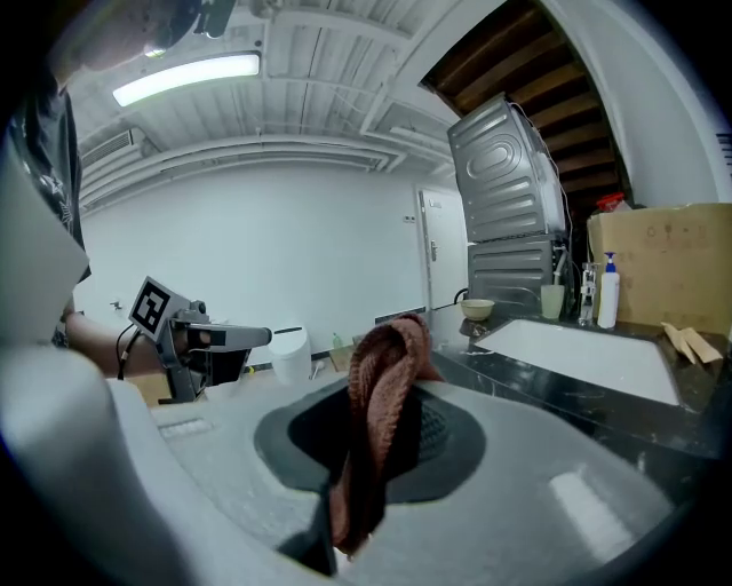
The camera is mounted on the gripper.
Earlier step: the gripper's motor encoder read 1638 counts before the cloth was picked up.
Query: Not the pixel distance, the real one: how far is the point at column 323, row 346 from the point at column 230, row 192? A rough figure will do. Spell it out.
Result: Seven feet
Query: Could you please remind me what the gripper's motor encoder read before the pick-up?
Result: The gripper's motor encoder read 1638 counts.
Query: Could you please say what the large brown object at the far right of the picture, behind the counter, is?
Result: A cardboard box.
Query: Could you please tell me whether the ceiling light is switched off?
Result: No, the ceiling light is on.
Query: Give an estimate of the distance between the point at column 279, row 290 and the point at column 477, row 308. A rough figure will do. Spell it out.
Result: Six feet
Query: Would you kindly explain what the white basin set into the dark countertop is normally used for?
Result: It is normally used for washing things such as hands or dishes.
